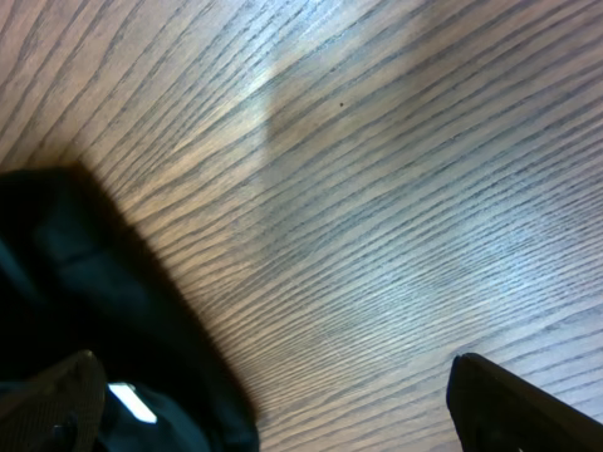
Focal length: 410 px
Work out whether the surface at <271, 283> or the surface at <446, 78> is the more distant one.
The surface at <271, 283>.

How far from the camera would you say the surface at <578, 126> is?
0.156 meters.

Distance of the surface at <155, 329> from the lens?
0.224 meters.

